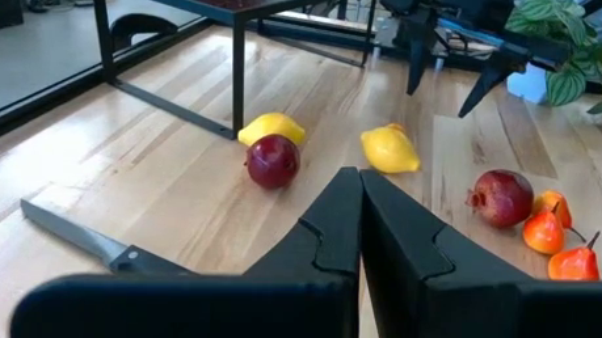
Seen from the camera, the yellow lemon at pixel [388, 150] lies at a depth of forty-one centimetres.
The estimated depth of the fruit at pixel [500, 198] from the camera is thirty-six centimetres.
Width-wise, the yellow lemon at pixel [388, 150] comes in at five centimetres.
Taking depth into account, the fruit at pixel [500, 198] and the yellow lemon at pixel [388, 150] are eleven centimetres apart.
